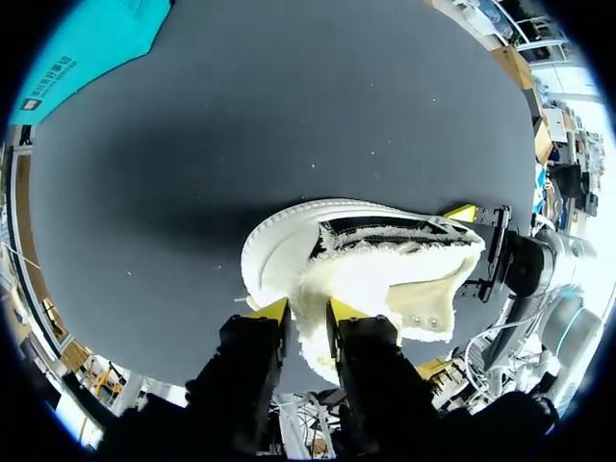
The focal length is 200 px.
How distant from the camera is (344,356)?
64mm

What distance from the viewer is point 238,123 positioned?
0.499ft

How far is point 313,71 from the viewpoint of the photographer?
0.151 meters

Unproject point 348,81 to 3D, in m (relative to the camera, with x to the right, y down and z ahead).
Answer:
(0.038, -0.140, 0.159)

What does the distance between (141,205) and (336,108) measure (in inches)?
8.23

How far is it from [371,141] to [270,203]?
11.0 centimetres

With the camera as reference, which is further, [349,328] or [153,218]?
[153,218]

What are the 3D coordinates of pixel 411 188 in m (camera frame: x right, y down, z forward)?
(0.109, -0.040, 0.196)

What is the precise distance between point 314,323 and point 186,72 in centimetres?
24.3

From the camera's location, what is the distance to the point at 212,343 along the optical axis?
0.647 ft

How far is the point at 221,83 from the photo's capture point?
5.47 inches

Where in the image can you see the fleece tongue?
(332, 280)

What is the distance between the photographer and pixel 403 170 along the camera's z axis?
0.190 m

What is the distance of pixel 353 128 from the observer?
171 millimetres

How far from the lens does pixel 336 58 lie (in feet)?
0.493

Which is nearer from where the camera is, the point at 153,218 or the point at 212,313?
the point at 153,218

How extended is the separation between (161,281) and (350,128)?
24.7cm
